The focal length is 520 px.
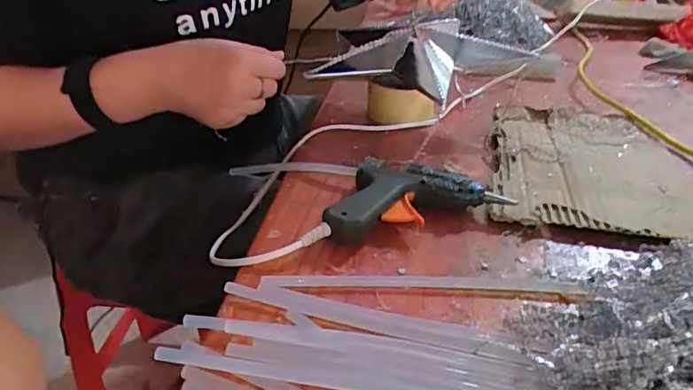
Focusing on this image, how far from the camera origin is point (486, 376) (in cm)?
28.3

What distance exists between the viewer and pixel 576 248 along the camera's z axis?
0.40 metres

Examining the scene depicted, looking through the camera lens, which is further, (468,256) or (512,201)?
(512,201)

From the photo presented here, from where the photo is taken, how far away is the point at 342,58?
0.60 meters

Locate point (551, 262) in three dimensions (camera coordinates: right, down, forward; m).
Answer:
(0.155, 0.051, 0.389)

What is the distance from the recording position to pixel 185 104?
1.644 ft

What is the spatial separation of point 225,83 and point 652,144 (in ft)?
1.51

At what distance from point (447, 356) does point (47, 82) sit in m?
0.44

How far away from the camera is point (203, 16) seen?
0.59 m

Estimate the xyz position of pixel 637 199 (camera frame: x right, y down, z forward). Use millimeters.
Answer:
(255, 4, 451)

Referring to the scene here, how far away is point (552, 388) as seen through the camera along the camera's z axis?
0.896 feet

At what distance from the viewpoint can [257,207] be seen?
20.74 inches

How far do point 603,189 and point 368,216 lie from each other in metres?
0.22

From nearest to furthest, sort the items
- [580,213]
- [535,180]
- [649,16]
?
[580,213] → [535,180] → [649,16]

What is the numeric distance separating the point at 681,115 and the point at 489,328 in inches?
21.24

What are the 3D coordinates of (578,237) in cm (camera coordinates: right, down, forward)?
(18.7, 3.4, 41.5)

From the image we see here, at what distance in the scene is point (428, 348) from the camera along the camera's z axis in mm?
301

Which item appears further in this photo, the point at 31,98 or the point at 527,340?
the point at 31,98

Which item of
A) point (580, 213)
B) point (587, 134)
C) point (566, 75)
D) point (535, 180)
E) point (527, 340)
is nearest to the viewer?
point (527, 340)

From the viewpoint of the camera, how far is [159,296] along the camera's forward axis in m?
0.66

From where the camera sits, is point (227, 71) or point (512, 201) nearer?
point (512, 201)

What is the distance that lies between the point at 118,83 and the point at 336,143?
230mm

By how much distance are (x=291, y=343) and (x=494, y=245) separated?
187 millimetres
